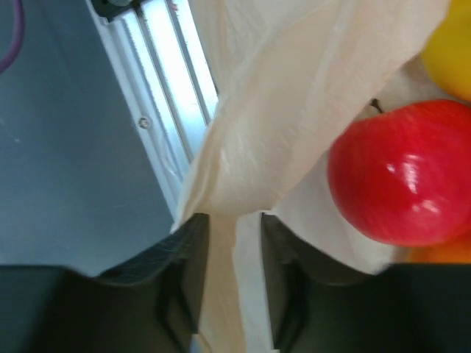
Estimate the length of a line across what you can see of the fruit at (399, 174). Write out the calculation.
Physical size ≈ 7.1 cm
Opposite edges: (399, 109), (399, 245)
Size in the image = 245 - 109 = 136 px
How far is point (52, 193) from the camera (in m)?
0.363
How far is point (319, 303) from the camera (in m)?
0.047
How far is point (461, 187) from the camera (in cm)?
13.0
